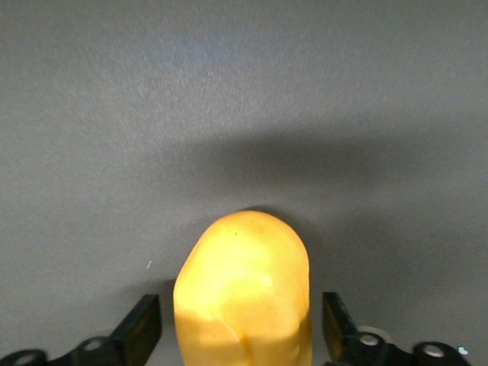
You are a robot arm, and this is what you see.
### how much to move the arm left or right and up or down so it lines up with the potato at (244, 299)
Measure in centimetres.
0.4cm to the right, 3.2cm up.

